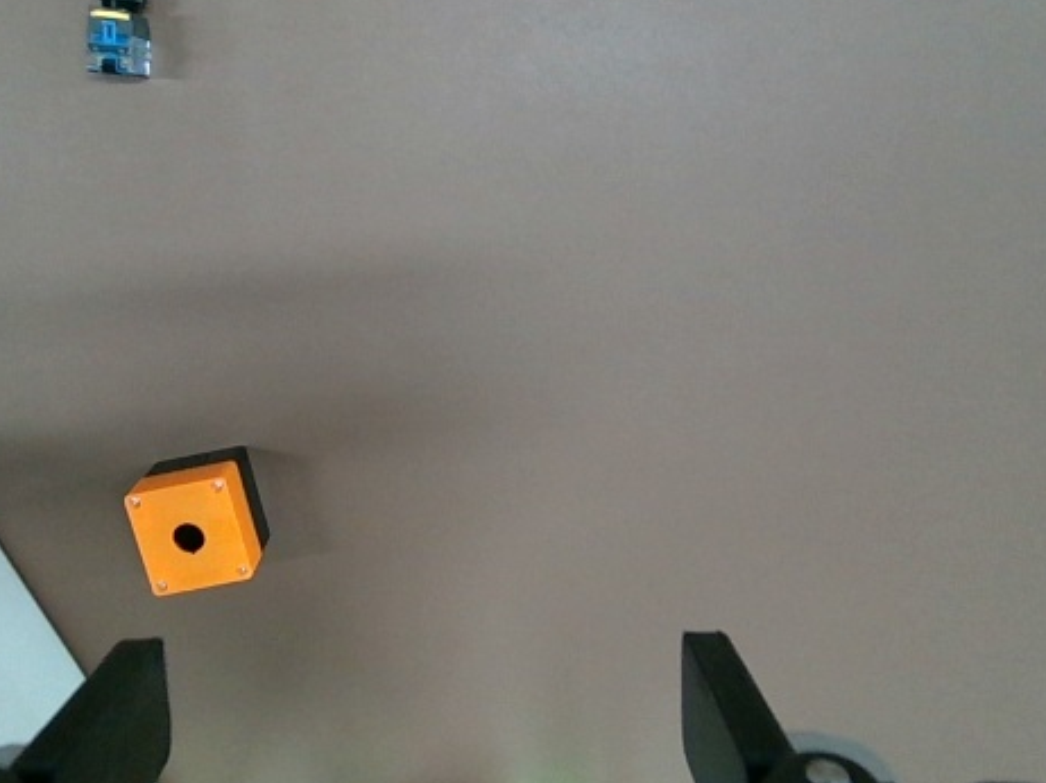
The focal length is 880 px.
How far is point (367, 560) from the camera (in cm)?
68.2
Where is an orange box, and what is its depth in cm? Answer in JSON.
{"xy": [198, 521], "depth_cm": 60.3}
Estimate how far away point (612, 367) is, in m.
0.651
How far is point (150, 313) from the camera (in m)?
0.633
